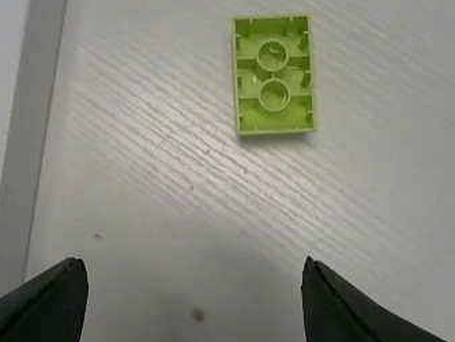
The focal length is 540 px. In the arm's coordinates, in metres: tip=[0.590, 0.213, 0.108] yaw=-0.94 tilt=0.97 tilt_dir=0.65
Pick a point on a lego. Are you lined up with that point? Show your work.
Lego: at (274, 83)
Where the gripper would land, going straight down: (205, 268)
Error right in the image ≈ 0.027 m
Error up in the image ≈ 0.074 m
Image right, in the arm's axes = (cos(yaw), sin(yaw)) = (cos(-0.94), sin(-0.94)) = (0.590, -0.808)
Image up, in the arm's axes = (-sin(yaw), cos(yaw)) = (0.808, 0.590)
Move = error right × image right + error up × image up = 0.027 × (0.590, -0.808) + 0.074 × (0.808, 0.590) = (0.076, 0.022) m
Target = tip + move = (0.590, 0.213) + (0.076, 0.022) = (0.666, 0.235) m
Length of the move = √(0.076² + 0.022²) = 0.079 m
Lined up (within 0.02 m)? 0.079 ≥ 0.02, so no
